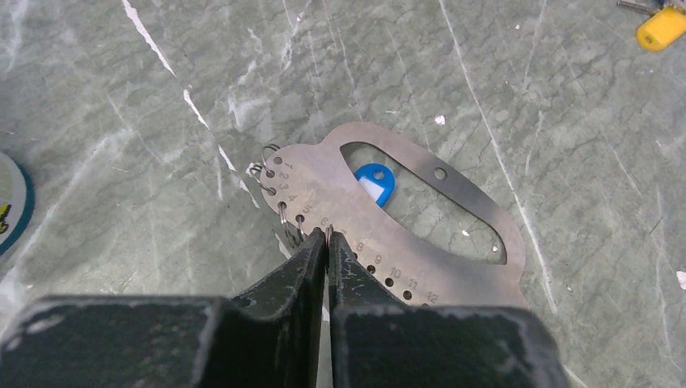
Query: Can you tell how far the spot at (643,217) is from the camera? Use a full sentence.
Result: The spot at (643,217) has a depth from the camera of 20.0 centimeters.
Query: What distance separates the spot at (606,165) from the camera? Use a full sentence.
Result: Seen from the camera, the spot at (606,165) lies at a depth of 20.9 centimeters.
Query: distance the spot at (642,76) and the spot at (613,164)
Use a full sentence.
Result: The 3D distance between the spot at (642,76) and the spot at (613,164) comes to 7.7 centimeters.
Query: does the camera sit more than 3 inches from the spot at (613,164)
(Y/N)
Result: Y
